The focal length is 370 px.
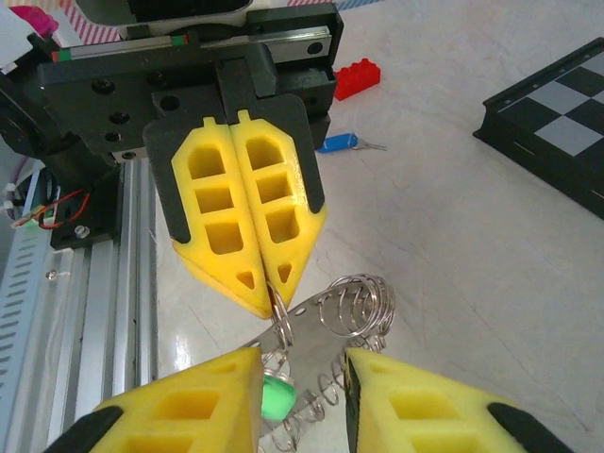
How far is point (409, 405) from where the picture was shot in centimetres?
7.2

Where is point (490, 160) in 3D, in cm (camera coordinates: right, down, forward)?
(19.9, -6.9, 38.0)

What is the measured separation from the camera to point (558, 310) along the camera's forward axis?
0.928 feet

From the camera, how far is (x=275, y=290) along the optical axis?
118mm

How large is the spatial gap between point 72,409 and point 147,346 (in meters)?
0.069

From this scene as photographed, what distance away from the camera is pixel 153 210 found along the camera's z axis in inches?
15.61

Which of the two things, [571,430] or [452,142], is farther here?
[452,142]

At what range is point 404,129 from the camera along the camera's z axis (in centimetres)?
42.3

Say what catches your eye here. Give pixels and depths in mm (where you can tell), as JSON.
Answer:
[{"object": "blue key", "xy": [337, 143], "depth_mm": 412}, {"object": "keyring", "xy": [344, 329]}]

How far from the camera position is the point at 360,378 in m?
0.075

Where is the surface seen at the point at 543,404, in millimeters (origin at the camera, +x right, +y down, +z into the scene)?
(166, 119, 248)

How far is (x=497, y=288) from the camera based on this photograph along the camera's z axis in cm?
29.9

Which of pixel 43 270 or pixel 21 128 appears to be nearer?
pixel 21 128

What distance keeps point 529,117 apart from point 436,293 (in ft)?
0.655

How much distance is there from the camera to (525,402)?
250 millimetres

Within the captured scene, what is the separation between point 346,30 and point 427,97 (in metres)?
0.205

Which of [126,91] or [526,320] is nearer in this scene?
[126,91]

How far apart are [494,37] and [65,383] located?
643mm
